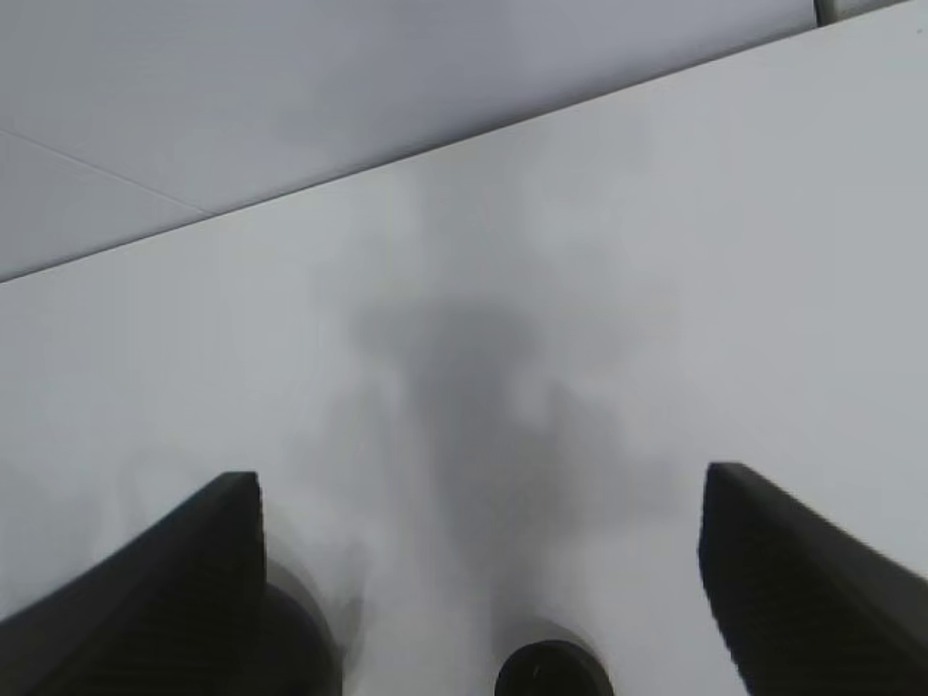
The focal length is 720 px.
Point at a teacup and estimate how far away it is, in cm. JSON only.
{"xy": [551, 674], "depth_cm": 33.0}
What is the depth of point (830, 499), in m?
0.315
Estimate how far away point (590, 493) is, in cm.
36.5
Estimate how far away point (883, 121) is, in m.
0.346
